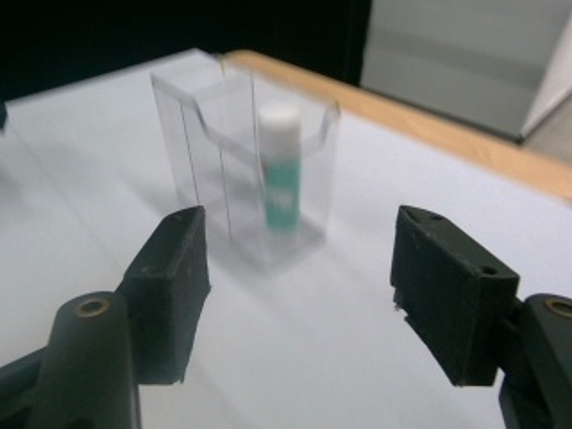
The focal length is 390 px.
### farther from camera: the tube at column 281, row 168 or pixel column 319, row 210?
Pixel column 319, row 210

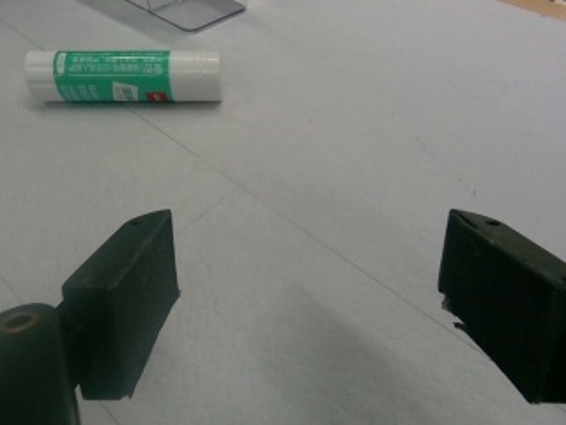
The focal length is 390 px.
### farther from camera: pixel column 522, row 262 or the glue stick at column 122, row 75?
The glue stick at column 122, row 75

